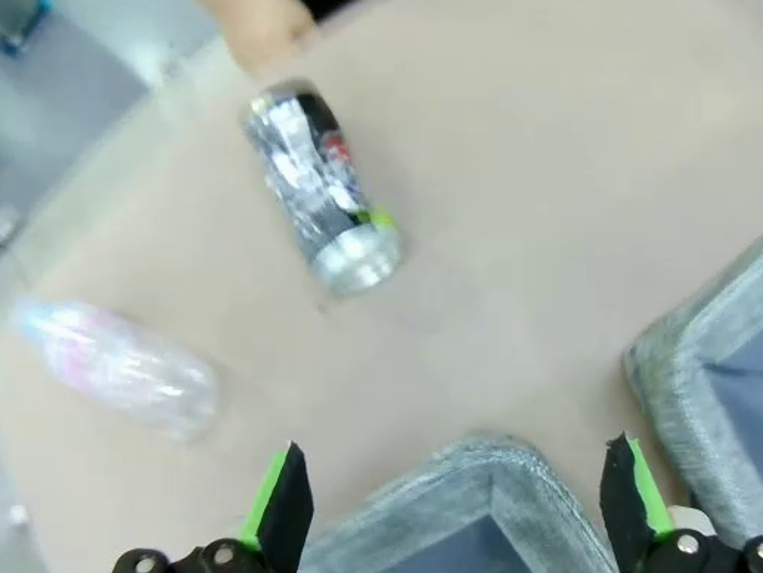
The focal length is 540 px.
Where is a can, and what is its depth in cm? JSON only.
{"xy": [350, 242], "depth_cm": 27.1}
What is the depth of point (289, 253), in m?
0.321
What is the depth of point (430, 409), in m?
0.291
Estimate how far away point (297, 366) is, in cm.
31.0
